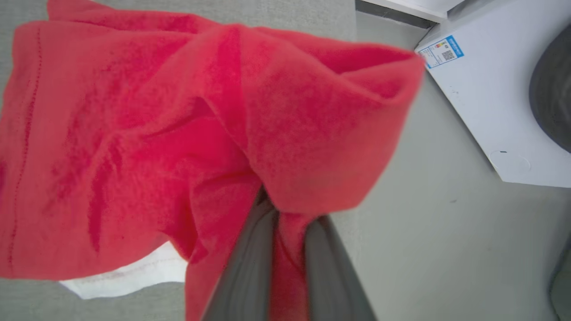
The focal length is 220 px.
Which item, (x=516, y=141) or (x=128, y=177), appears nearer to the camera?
(x=128, y=177)

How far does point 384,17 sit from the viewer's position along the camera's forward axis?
0.649m

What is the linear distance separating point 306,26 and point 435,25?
0.717 m

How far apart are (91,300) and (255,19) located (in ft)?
0.808

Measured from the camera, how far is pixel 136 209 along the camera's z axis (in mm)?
127

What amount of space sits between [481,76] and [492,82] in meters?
0.033

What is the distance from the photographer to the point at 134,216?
0.127m

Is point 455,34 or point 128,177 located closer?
point 128,177

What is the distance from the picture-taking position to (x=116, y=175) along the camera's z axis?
0.409 feet

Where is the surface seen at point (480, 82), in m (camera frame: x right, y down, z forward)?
(0.596, -0.227, 0.639)

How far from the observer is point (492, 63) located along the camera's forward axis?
1.879 feet

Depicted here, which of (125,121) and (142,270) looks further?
(142,270)

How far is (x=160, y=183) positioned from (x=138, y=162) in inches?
0.67

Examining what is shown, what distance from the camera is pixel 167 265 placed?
0.504 feet

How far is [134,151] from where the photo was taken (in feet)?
0.407

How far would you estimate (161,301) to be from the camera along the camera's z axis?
159 millimetres

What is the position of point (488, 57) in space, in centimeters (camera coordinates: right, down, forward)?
(56.0, -27.4, 57.0)
